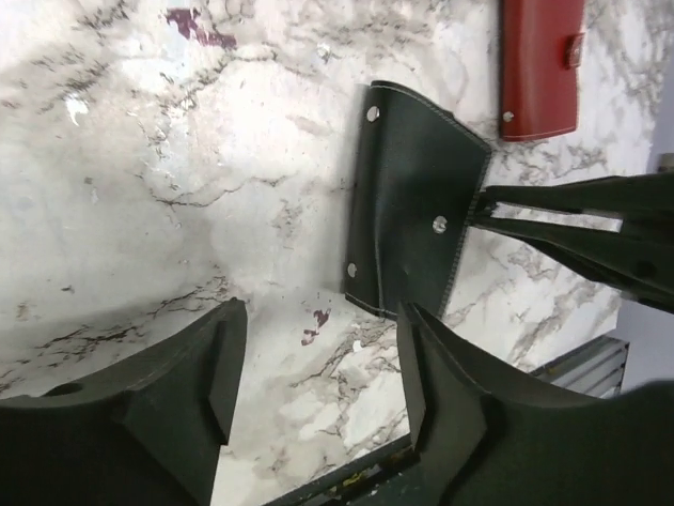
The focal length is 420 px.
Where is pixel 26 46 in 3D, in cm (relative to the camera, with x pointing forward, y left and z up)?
(11.8, 8.7, 5.8)

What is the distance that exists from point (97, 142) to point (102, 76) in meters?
0.020

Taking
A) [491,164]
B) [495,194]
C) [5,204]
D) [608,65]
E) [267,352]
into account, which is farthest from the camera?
[608,65]

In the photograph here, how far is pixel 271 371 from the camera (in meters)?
0.194

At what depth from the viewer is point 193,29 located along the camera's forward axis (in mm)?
146

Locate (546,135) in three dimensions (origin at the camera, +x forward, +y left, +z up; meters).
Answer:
(0.279, -0.140, 0.079)

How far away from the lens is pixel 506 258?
323 mm

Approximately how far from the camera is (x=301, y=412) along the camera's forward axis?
0.692 ft

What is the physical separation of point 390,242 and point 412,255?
16 millimetres

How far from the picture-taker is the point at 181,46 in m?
0.144

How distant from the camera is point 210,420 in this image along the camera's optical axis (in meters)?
0.106

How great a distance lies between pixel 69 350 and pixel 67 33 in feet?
0.323

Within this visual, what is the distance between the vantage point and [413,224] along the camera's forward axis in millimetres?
202

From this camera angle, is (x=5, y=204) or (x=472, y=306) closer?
(x=5, y=204)

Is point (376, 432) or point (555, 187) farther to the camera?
point (376, 432)

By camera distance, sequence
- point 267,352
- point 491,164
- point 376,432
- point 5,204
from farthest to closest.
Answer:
point 491,164, point 376,432, point 267,352, point 5,204

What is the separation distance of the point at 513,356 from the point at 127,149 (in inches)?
13.41

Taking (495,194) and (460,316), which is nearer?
(495,194)

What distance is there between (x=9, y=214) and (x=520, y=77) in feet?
0.887

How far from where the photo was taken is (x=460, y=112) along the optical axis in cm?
25.3

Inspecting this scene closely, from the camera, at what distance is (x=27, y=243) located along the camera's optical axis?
4.94 inches

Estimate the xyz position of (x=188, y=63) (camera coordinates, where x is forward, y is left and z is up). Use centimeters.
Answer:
(14.7, 5.2, 6.6)

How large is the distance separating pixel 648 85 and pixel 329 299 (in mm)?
497
